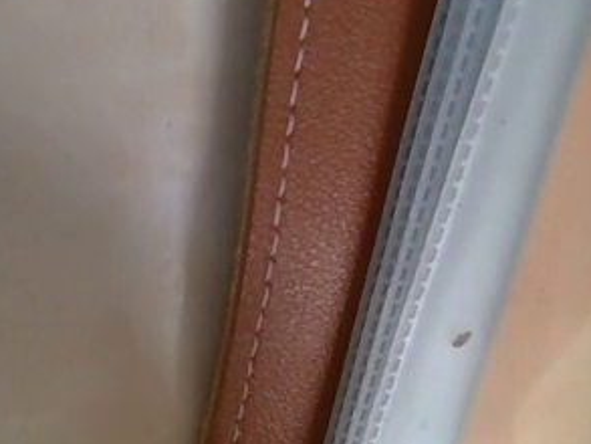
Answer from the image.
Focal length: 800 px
Checking: how far is pixel (x=57, y=116) from my camera right now?
I'd estimate 7.0 centimetres.
Q: distance between pixel (x=115, y=168) and pixel (x=251, y=235)?
Looks like 1.5 centimetres.
Looking at this photo, what's the depth of pixel (x=251, y=235)?
Pixel (x=251, y=235) sits about 8.0 centimetres away.
